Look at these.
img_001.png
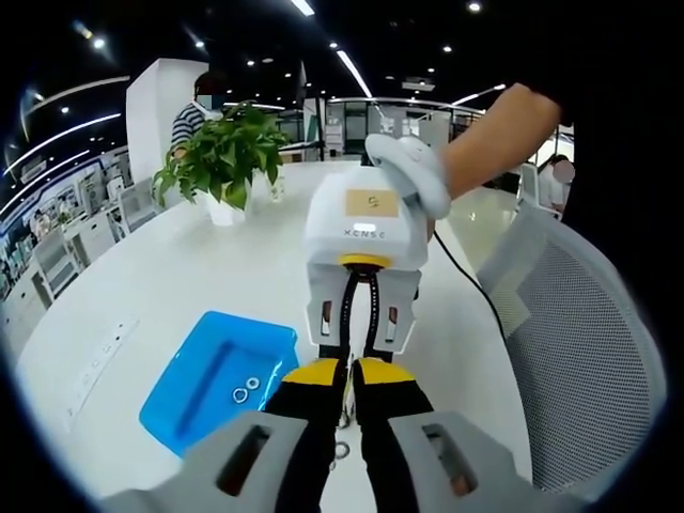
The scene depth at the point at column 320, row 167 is one thousand three hundred ninety-nine millimetres.
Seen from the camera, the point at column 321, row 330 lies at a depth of one hundred sixty-four millimetres.
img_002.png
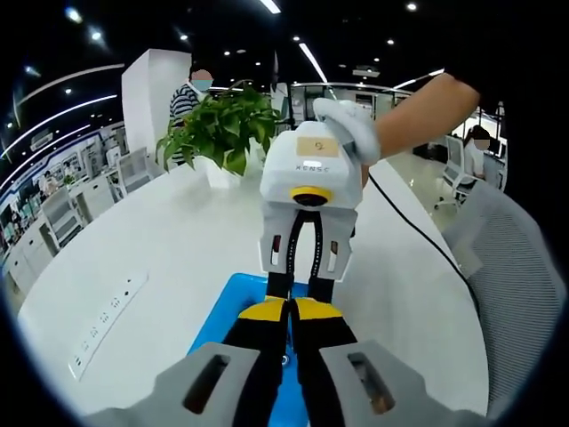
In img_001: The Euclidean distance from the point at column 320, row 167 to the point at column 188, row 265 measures one thousand one hundred seventy-three millimetres.
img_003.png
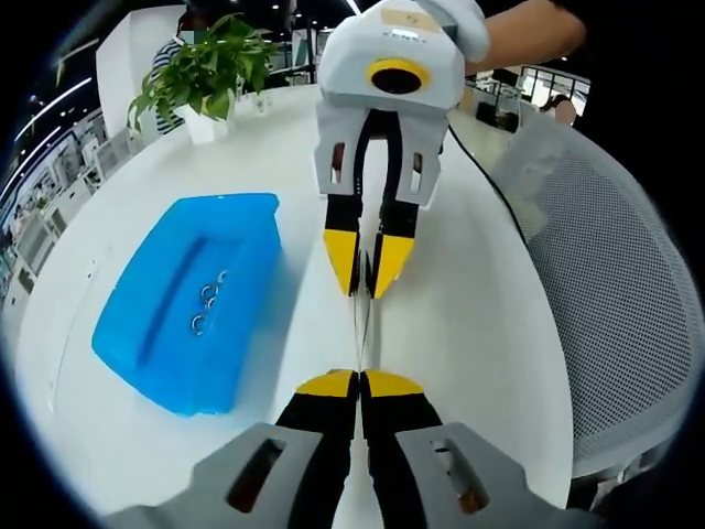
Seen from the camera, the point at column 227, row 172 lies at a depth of three hundred seventeen millimetres.
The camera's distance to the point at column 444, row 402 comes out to one hundred twenty-three millimetres.
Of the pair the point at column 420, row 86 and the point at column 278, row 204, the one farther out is the point at column 278, row 204.
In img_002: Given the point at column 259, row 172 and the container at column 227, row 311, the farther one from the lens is the point at column 259, row 172.
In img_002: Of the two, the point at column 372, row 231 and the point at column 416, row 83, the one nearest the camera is the point at column 372, row 231.
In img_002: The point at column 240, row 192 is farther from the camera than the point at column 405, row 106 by three hundred ninety-two millimetres.
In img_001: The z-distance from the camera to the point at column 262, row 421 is fifty millimetres.
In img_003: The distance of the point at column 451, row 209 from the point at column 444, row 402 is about two hundred ten millimetres.
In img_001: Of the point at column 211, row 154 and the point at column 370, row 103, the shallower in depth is the point at column 211, row 154.
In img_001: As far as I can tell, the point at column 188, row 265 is four hundred thirteen millimetres from the camera.
